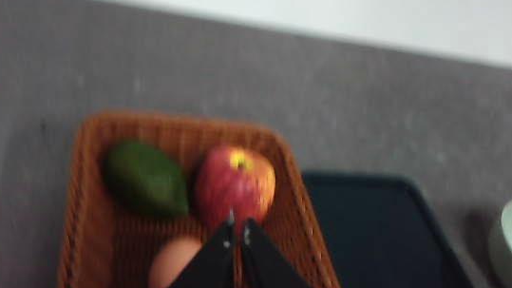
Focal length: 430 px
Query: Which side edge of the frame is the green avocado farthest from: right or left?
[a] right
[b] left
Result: a
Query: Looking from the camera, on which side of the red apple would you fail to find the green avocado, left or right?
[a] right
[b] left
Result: a
